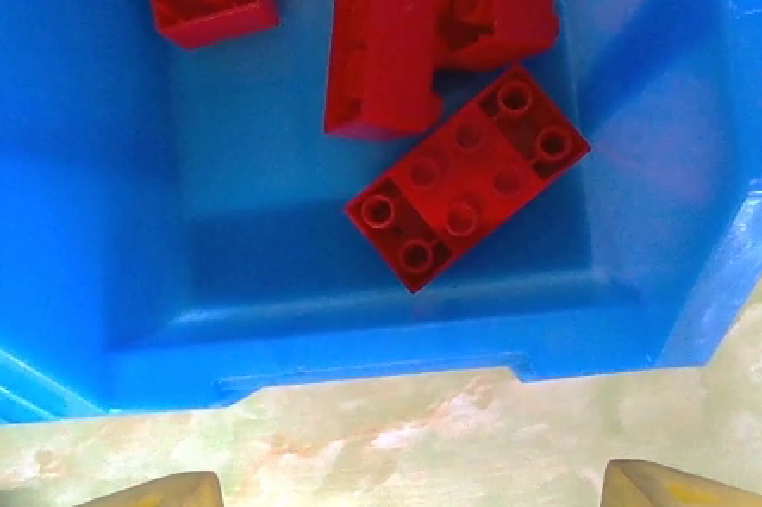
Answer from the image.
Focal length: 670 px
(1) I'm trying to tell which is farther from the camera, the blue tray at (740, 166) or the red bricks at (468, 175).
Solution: The red bricks
